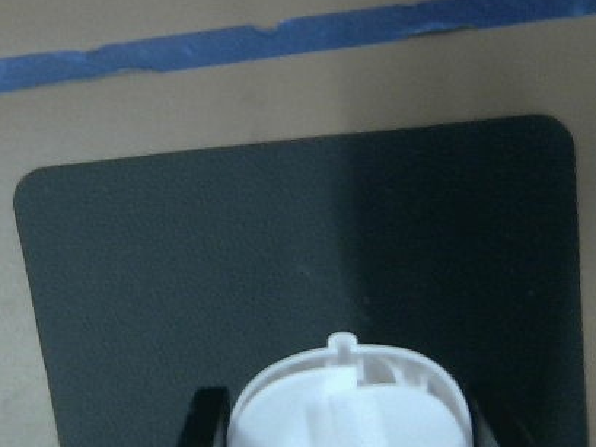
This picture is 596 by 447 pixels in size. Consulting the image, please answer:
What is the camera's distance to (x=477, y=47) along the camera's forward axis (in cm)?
18.8

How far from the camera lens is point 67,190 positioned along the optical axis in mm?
203

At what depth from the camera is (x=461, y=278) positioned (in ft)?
0.663

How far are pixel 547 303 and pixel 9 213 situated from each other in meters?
0.163

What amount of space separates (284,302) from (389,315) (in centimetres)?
3.2

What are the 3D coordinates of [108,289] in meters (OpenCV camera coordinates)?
(-0.058, 0.020, 0.209)

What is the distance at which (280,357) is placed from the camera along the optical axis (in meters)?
0.210

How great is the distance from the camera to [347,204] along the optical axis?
0.199 meters

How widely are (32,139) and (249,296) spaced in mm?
80

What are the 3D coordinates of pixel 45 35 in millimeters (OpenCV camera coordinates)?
(-73, -54, 193)

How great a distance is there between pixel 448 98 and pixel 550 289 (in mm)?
64

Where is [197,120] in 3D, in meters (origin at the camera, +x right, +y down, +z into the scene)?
(-0.029, -0.030, 0.196)

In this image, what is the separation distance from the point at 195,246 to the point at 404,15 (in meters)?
0.091

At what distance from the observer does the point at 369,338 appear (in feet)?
0.678

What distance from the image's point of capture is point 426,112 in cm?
19.3

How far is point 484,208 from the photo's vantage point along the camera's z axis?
197 mm

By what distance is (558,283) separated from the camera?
0.201m
